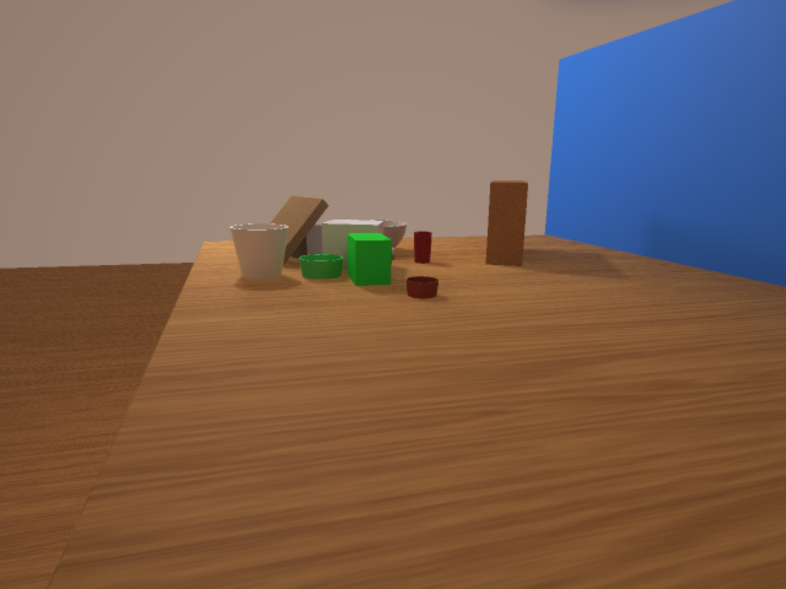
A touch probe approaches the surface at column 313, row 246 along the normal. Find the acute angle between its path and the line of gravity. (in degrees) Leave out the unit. 90
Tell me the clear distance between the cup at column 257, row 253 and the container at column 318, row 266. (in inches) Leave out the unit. 0.9
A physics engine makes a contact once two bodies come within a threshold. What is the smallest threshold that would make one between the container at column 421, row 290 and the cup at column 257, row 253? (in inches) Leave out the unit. 8.4
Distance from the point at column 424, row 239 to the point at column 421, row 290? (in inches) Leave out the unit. 10.6
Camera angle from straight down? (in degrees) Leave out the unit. 77
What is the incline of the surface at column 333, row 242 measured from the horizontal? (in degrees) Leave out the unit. 90
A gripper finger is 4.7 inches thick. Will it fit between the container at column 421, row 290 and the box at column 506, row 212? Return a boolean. true
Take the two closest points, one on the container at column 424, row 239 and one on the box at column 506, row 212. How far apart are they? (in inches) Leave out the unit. 3.9
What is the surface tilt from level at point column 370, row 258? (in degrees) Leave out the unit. 90
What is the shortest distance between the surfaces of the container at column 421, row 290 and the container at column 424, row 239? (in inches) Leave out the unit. 8.9
